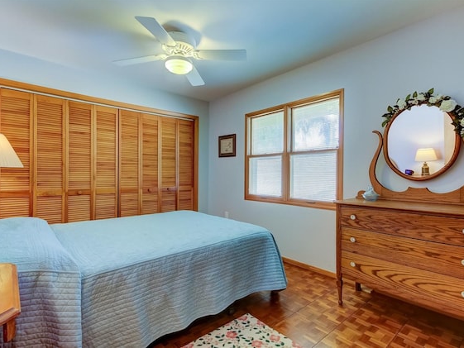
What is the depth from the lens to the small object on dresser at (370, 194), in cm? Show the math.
Opposite edges: (365, 190), (375, 200)
True size across the view: about 12.7 cm
Size in the image = sqrt((375 - 365)^2 + (200 - 190)^2) = 14 px
Focal length: about 240 px
Depth = focal length * true size / size in the image = 240 * 12.7 / 14 = 217.7 cm
